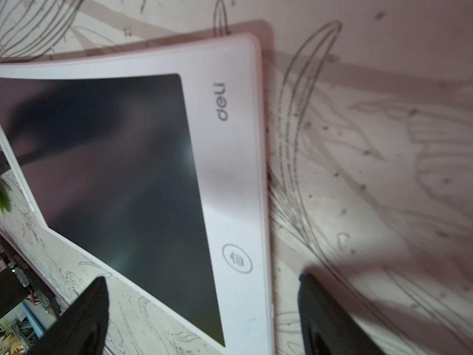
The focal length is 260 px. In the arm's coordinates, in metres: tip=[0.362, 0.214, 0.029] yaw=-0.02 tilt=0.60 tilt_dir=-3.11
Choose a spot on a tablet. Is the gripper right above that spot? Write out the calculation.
Tablet: pixel (119, 178)
Going straight down, the gripper lands at: (232, 252)
Error right in the picture ~ -0.071 m
Error up in the picture ~ 0.008 m
Picture right, in the arm's axes = (cos(yaw), sin(yaw)) = (cos(-0.02), sin(-0.02)) = (1.000, -0.020)
Picture up, in the arm's axes = (-sin(yaw), cos(yaw)) = (0.020, 1.000)
Move = error right * picture right + error up * picture up = -0.071 * (1.000, -0.020) + 0.008 * (0.020, 1.000) = (-0.071, 0.009) m
Goal = tip + move = (0.362, 0.214) + (-0.071, 0.009) = (0.291, 0.223) m
Length of the move = sqrt((-0.071)**2 + 0.009**2) = 0.072 m
Lined up (within 0.02 m)? 0.072 >= 0.02, so no
